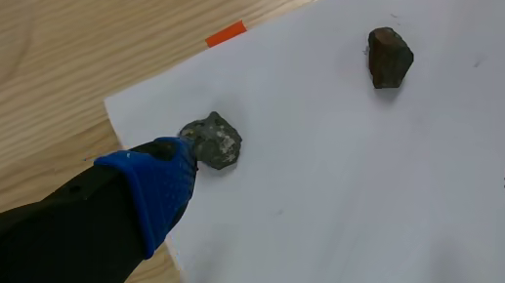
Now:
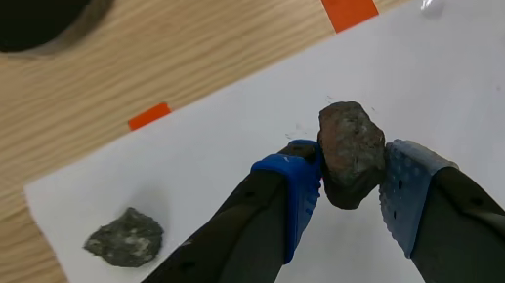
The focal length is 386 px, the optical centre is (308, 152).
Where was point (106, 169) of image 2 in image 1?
[183, 82]
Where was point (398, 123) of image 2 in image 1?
[450, 38]
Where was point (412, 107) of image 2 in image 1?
[462, 24]
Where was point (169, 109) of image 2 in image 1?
[245, 28]
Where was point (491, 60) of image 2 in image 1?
out of view
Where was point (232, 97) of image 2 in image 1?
[303, 16]
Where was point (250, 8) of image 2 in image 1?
out of view
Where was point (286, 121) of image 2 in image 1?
[352, 37]
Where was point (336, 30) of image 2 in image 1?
out of view
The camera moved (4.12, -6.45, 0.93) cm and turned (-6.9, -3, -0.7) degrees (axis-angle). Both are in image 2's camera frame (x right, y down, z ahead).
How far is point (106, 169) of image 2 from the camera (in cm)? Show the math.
In image 1: (183, 82)
Lens distortion: small
Corrected for the turn = (183, 82) rotated by (6.9, 3, 0.7) degrees = (203, 33)
Disparity in y = 33 - 169 = -136 px
Pixels from centre = 33 - 152 = -119 px
Depth = (focal length * move down - pixels from centre * move ahead) / disparity = (386 * (-6.45) - (-119) * 0.93) / (-136) = (-2489.7 - (-110.67)) / (-136) = -2379.03 / (-136) = 17.5 cm
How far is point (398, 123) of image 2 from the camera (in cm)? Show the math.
In image 1: (450, 38)
Lens distortion: small
Corrected for the turn = (450, 38) rotated by (6.9, 3, 0.7) degrees = (482, -16)
Disparity in y = -16 - 123 = -139 px
Pixels from centre = -16 - 152 = -168 px
Depth = (focal length * move down - pixels from centre * move ahead) / disparity = (386 * (-6.45) - (-168) * 0.93) / (-139) = (-2489.7 - (-156.24)) / (-139) = -2333.46 / (-139) = 16.8 cm
